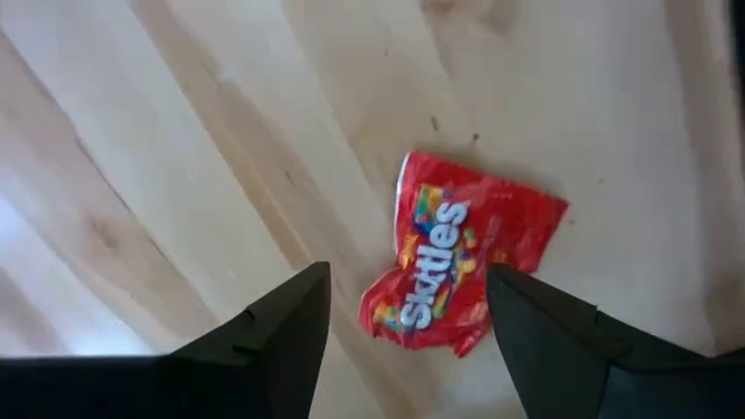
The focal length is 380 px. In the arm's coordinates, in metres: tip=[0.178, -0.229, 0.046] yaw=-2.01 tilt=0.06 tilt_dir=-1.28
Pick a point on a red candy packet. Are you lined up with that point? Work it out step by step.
Red candy packet: pixel (459, 258)
Going straight down, the gripper lands at: (396, 228)
Error right in the picture ~ 0.024 m
Error up in the picture ~ -0.011 m
Picture right, in the arm's axes = (cos(yaw), sin(yaw)) = (cos(-2.01), sin(-2.01)) = (-0.425, -0.905)
Picture up, in the arm's axes = (-sin(yaw), cos(yaw)) = (0.905, -0.425)
Move = error right * picture right + error up * picture up = 0.024 * (-0.425, -0.905) + (-0.011) * (0.905, -0.425) = (-0.020, -0.017) m
Target = tip + move = (0.178, -0.229) + (-0.020, -0.017) = (0.158, -0.246) m
Length of the move = sqrt((-0.020)**2 + (-0.017)**2) = 0.026 m
Lined up (within 0.02 m)? 0.026 >= 0.02, so no
